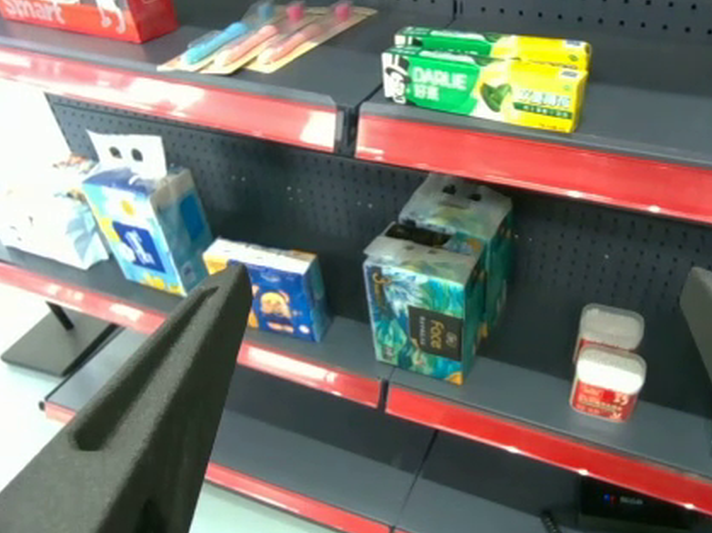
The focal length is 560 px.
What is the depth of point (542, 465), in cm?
104.9
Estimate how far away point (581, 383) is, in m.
0.697
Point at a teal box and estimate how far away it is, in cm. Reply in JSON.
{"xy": [147, 208], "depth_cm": 76.4}
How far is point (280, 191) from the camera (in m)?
0.948
